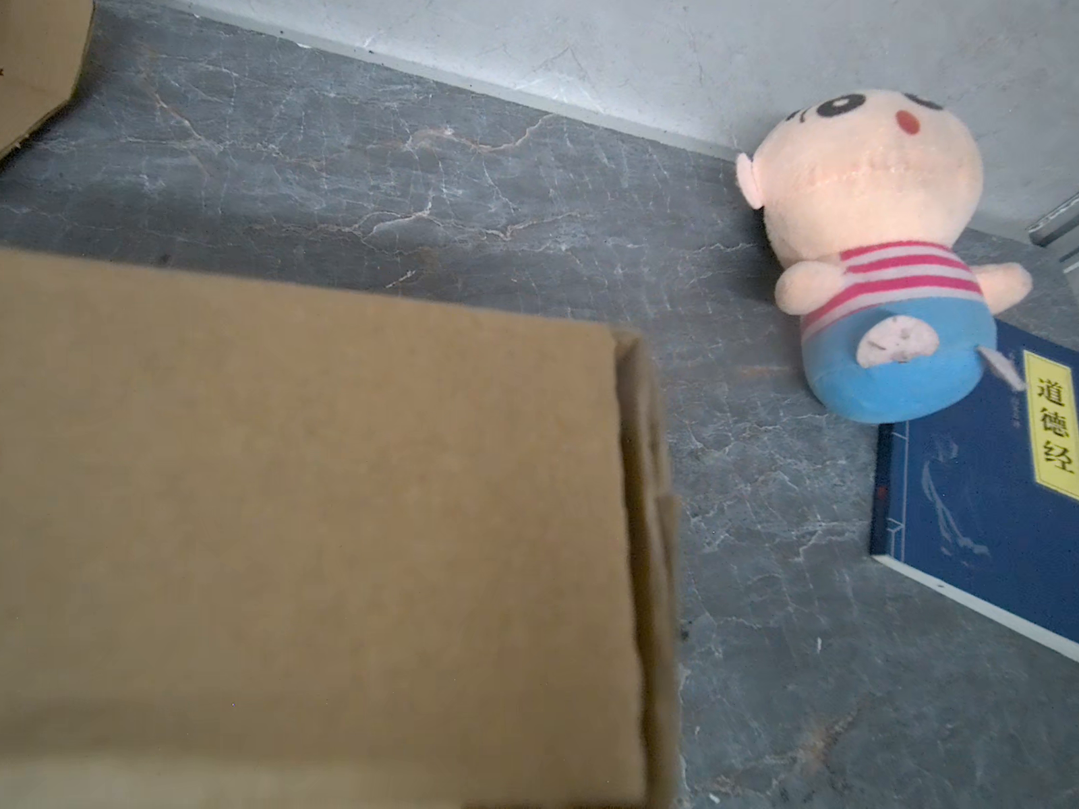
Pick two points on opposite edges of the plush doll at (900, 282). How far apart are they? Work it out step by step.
Real span ≈ 15.6 cm
Edge pixels: (841, 96), (941, 408)
Span in pixels = √((941 - 841)² + (408 - 96)²) = 328 px
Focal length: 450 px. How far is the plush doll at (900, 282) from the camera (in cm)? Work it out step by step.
Distance from the camera = focal length · real span / span in pixels = 450 · 15.6 / 328 = 21.4 cm
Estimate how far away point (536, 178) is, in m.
0.286
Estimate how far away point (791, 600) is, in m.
0.215
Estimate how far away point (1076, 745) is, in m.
0.215
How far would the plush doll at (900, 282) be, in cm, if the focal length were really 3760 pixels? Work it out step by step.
Distance from the camera = focal length · real span / span in pixels = 3760 · 15.6 / 328 = 178.8 cm
